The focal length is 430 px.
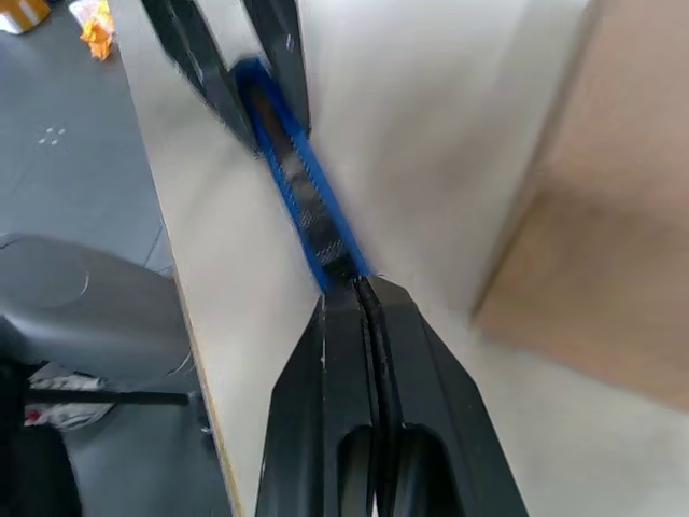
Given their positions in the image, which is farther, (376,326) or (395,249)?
(395,249)

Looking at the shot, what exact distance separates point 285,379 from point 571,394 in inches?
2.81

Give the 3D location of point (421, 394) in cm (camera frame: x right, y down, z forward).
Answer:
(1.2, 2.0, 6.0)

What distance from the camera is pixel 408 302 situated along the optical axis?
76 mm

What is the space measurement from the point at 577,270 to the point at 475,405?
0.094ft

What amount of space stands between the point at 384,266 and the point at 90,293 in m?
0.256

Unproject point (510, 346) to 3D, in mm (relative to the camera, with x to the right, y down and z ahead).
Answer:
(42, 23, 103)

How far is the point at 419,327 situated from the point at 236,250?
8.3 centimetres

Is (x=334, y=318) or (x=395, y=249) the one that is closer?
(x=334, y=318)

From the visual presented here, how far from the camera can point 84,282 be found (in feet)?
0.980

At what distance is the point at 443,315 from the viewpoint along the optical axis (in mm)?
112

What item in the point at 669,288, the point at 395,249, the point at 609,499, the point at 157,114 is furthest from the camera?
the point at 157,114

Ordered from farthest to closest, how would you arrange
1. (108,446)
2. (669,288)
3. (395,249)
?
1. (108,446)
2. (395,249)
3. (669,288)

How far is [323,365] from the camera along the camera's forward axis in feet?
0.209

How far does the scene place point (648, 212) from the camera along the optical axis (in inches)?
2.32

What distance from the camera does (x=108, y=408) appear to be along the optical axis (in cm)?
83.2

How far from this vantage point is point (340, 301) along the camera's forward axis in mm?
79

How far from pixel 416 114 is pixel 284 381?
0.120 meters

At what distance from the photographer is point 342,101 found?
0.536 feet

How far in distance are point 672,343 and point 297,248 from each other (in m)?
0.096

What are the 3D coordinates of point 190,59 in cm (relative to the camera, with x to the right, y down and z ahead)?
(-4.4, -5.8, 12.7)

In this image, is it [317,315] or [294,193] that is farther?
[294,193]

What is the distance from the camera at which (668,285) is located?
6.3 cm
